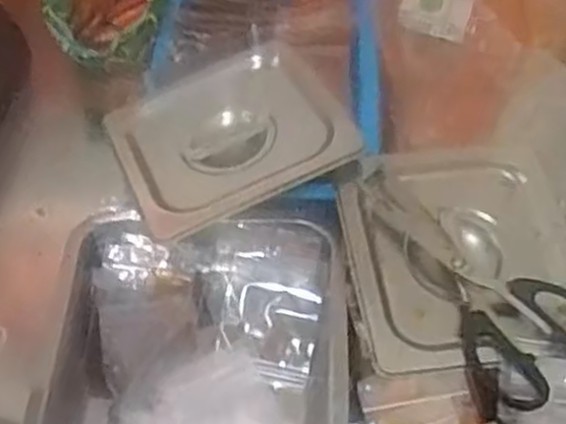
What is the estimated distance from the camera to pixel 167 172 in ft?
1.973

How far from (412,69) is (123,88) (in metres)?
0.277

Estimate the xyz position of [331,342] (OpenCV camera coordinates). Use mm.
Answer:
(33, 89, 537)

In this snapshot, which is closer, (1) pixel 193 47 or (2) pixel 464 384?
(2) pixel 464 384

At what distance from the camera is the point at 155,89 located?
668 millimetres

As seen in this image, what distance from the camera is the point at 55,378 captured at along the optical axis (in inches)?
20.70

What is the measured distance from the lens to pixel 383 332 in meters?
0.525

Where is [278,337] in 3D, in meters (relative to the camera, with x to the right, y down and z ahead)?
(-0.003, 0.090, 0.563)

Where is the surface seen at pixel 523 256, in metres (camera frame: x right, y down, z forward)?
(0.172, 0.032, 0.568)

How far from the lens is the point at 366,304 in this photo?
53.5 cm

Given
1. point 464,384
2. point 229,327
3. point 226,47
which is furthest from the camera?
point 226,47

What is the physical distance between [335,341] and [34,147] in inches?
14.50

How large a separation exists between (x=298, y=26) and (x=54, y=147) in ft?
0.841

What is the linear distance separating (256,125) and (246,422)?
0.234 metres

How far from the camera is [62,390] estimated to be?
1.725 feet

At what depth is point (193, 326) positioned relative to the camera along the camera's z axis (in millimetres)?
572

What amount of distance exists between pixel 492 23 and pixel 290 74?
180 millimetres

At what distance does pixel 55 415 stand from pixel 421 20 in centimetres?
44.0

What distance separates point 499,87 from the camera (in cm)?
67.9

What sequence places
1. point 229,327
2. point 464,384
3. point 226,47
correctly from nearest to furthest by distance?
point 464,384 < point 229,327 < point 226,47

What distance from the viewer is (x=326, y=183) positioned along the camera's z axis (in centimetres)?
58.6

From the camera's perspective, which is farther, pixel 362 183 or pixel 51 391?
pixel 362 183

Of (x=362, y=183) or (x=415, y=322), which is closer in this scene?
(x=415, y=322)
